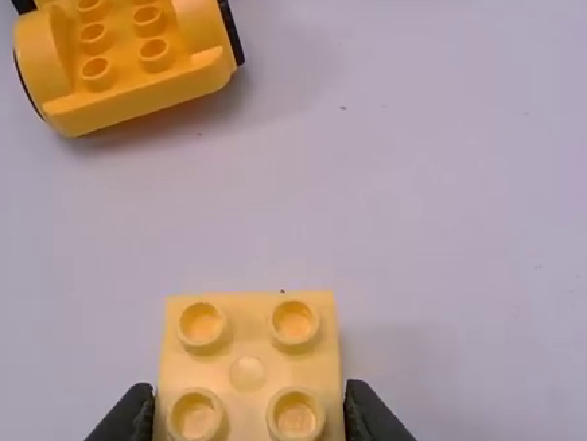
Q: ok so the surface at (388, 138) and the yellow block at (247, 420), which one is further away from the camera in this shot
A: The surface at (388, 138)
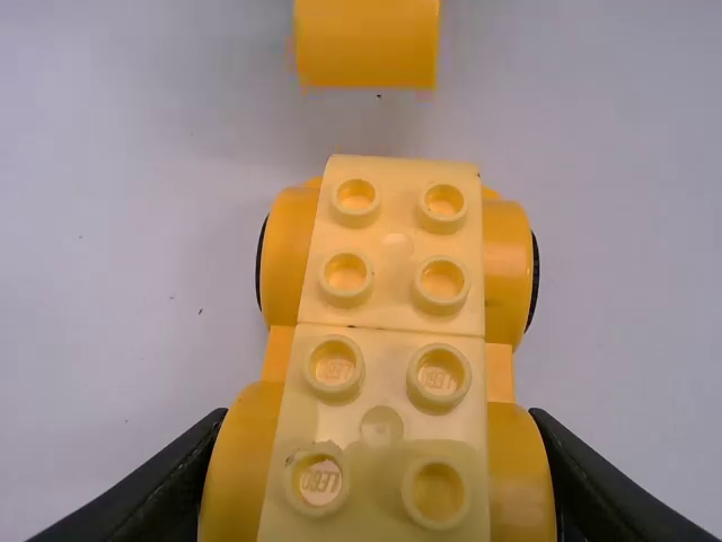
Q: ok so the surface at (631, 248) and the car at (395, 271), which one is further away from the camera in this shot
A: The surface at (631, 248)
